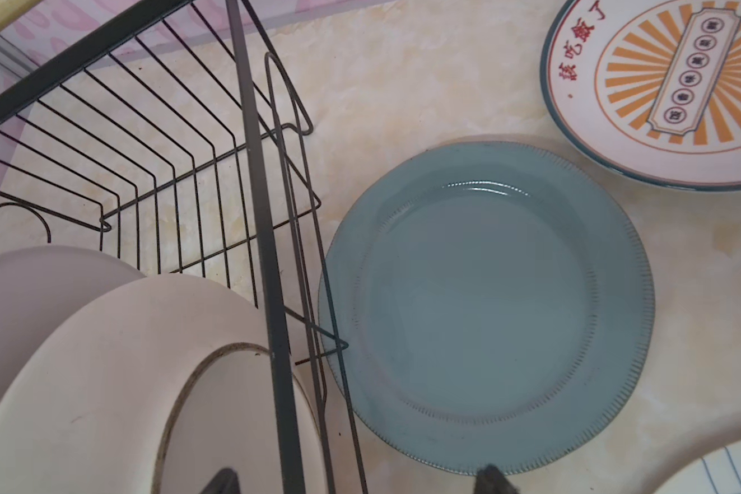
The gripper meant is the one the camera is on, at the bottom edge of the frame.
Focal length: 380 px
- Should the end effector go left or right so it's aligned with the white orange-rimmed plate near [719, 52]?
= right
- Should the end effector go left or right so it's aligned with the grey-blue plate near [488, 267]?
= right
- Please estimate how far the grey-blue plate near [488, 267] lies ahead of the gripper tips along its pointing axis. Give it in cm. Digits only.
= 19
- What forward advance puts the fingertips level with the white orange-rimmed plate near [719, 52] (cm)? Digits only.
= 23
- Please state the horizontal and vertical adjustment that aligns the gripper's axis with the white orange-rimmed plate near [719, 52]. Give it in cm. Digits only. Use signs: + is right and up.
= (26, 10)
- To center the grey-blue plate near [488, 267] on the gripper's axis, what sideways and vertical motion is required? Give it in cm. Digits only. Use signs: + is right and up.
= (10, -3)
